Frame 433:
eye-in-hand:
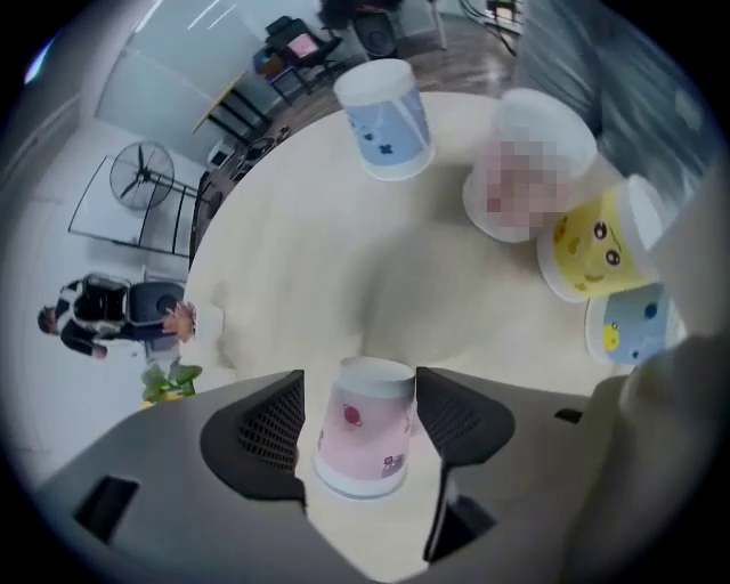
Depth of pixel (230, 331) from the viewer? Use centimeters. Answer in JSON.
{"value_cm": 21.2}
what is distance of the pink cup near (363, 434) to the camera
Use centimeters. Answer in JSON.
{"value_cm": 6.4}
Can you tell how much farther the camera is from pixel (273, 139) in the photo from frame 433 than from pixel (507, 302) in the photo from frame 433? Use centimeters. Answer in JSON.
{"value_cm": 128.1}
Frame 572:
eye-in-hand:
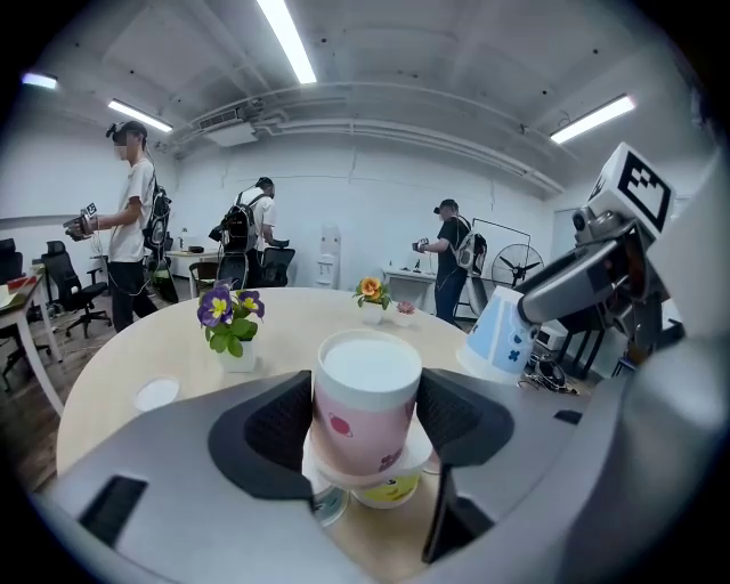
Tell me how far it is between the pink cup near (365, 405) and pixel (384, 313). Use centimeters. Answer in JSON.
{"value_cm": 55.9}
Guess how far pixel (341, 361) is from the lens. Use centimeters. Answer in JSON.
{"value_cm": 7.7}
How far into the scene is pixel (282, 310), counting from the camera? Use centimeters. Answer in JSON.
{"value_cm": 53.4}
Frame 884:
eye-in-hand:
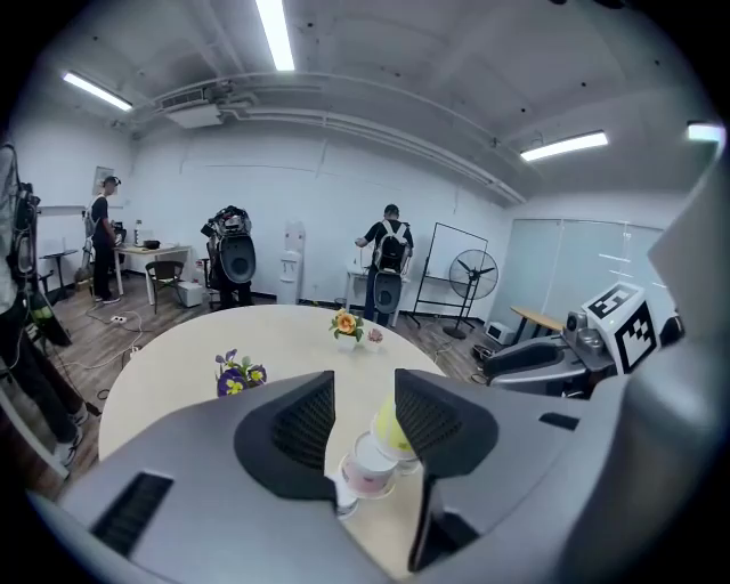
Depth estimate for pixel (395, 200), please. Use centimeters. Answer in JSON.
{"value_cm": 260.4}
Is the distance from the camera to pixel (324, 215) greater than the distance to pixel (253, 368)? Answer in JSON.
{"value": true}
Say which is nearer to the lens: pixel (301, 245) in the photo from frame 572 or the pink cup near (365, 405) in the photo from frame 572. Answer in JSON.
{"value": "pink cup near (365, 405) in the photo from frame 572"}
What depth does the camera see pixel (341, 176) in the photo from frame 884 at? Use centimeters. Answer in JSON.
{"value_cm": 238.6}
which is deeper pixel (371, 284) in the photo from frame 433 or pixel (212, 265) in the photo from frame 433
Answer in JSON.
{"value": "pixel (212, 265) in the photo from frame 433"}
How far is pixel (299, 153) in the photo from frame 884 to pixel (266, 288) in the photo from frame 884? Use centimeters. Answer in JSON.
{"value_cm": 219.8}
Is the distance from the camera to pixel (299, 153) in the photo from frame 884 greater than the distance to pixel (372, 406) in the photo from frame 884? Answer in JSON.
{"value": true}
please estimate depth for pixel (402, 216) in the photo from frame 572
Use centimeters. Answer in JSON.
{"value_cm": 253.5}
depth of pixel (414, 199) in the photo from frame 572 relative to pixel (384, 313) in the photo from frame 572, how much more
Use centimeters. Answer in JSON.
{"value_cm": 186.7}
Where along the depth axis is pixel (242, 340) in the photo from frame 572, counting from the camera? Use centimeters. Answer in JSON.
{"value_cm": 22.3}
